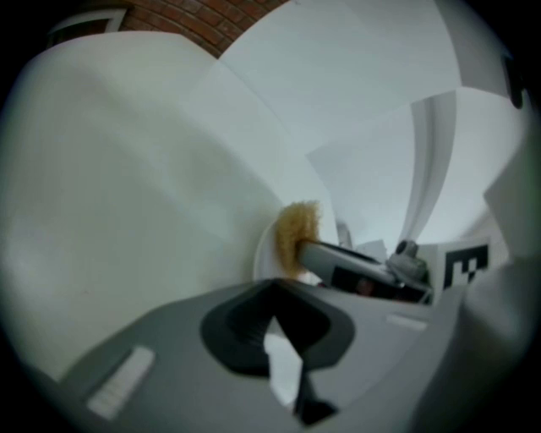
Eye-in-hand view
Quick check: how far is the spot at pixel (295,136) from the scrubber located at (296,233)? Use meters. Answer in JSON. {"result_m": 0.372}
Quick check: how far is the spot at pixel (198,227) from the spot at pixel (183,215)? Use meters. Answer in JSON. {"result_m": 0.016}
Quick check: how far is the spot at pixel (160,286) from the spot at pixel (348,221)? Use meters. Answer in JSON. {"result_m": 1.240}
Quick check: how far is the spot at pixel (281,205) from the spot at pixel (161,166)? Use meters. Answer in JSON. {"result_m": 0.164}
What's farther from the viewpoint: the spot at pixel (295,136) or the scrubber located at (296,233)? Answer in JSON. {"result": "spot at pixel (295,136)"}
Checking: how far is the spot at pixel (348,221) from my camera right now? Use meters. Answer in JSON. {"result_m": 1.037}
